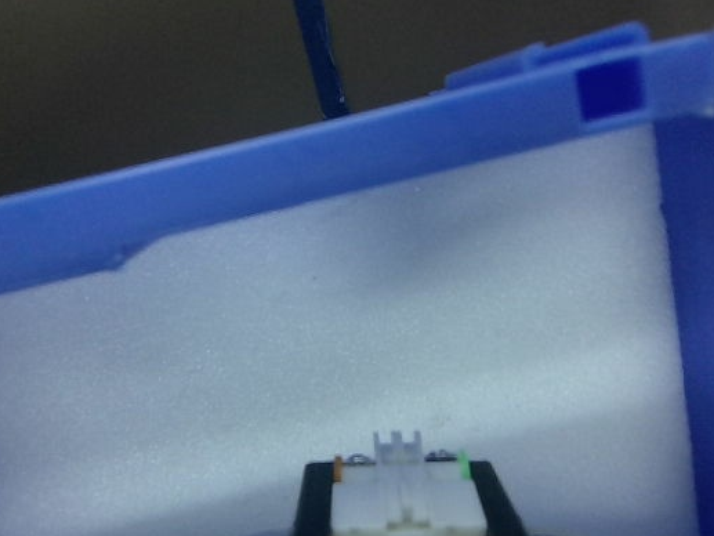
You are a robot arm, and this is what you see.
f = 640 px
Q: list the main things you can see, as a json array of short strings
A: ["blue plastic frame or bin", "white foam-like surface", "white connector-like part", "dark gripper jaws", "dark blue strip", "dark background"]
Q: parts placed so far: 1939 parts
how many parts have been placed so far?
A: 1939 parts
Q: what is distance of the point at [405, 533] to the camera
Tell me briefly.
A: 4.9 inches.
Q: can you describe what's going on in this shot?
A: the camera looks down at a pale, foam-like surface bordered by a blue plastic rim. at the bottom edge there's a white connector-like part with small prongs between dark gripper jaws, with bits of orange and green on either side. beyond the rim it's dark, with a thin dark blue strip near the top.
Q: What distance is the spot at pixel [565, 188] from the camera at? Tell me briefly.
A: Roughly 9.4 inches from the viewpoint.
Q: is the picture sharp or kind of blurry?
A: it's fairly soft and grainy, with dim lighting.
